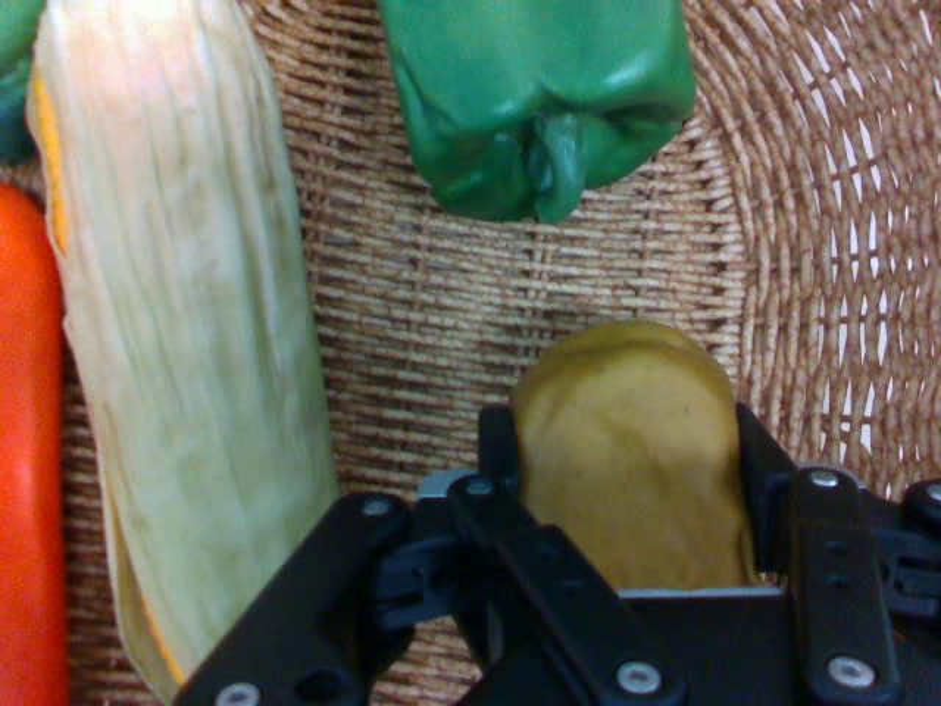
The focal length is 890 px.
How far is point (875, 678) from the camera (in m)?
0.092
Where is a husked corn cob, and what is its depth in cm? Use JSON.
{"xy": [177, 324], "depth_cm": 18.3}
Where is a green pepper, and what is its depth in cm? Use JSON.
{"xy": [538, 88], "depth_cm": 17.4}
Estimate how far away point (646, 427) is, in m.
0.170
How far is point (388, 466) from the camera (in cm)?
22.7
